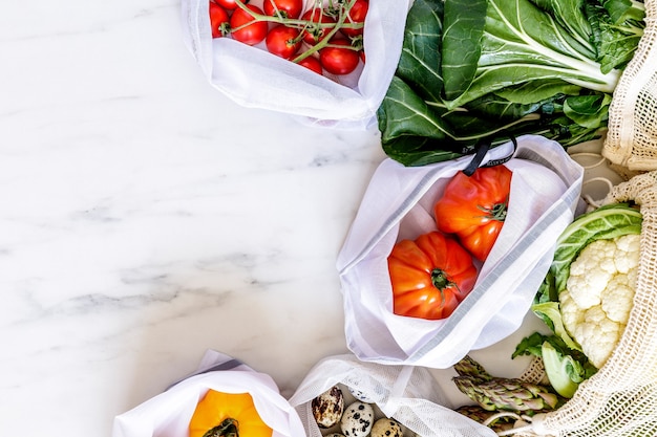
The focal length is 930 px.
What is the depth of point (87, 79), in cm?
84.6
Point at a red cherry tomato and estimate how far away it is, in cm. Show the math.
Location: (339, 58)
Edges: (319, 55), (359, 60)
Apparent size = √((359 − 319)² + (60 − 55)²) = 40 px
Real size ≈ 3.5 cm
Depth = focal length × real size / apparent size = 930 × 3.5 / 40 = 81.4 cm
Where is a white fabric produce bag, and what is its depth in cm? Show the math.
Location: (496, 276)
Edges: (345, 332), (578, 165)
Apparent size = √((578 − 345)² + (332 − 165)²) = 287 px
Real size ≈ 24.6 cm
Depth = focal length × real size / apparent size = 930 × 24.6 / 287 = 79.7 cm
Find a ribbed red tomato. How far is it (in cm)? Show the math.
Location: (475, 208)
Edges: (462, 244), (490, 167)
Apparent size = √((490 − 462)² + (244 − 167)²) = 82 px
Real size ≈ 7.1 cm
Depth = focal length × real size / apparent size = 930 × 7.1 / 82 = 80.5 cm
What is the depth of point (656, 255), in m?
0.752
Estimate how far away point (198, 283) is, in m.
0.848
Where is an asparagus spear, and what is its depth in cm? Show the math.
Location: (502, 390)
Edges: (454, 376), (556, 407)
Apparent size = √((556 − 454)² + (407 − 376)²) = 107 px
Real size ≈ 9.4 cm
Depth = focal length × real size / apparent size = 930 × 9.4 / 107 = 81.7 cm
